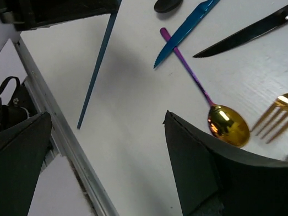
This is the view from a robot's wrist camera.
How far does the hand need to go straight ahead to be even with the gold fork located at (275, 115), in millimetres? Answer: 50 mm
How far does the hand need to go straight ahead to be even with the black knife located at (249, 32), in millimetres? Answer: 151 mm
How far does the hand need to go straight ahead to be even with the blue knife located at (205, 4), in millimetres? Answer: 216 mm
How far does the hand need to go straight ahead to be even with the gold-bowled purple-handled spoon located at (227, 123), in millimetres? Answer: 53 mm
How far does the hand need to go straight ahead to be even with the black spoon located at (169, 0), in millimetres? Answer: 244 mm
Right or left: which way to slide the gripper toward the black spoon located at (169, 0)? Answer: right
